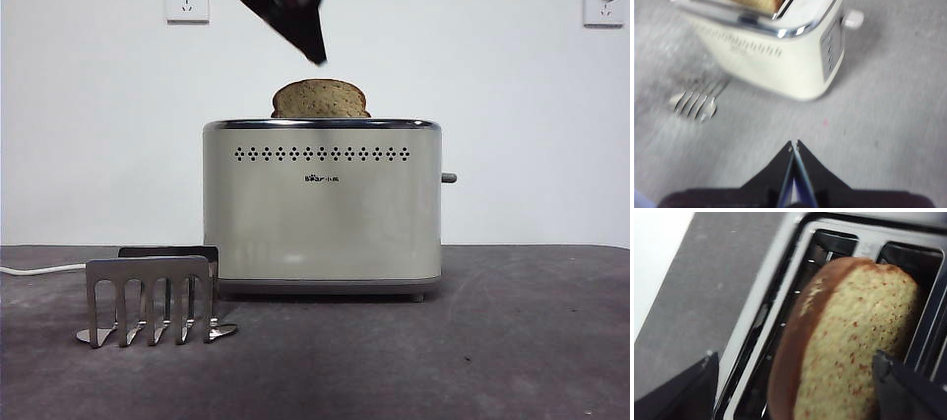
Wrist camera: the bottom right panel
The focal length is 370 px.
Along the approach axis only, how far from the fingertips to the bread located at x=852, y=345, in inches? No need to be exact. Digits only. 2
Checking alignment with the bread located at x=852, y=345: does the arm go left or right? right
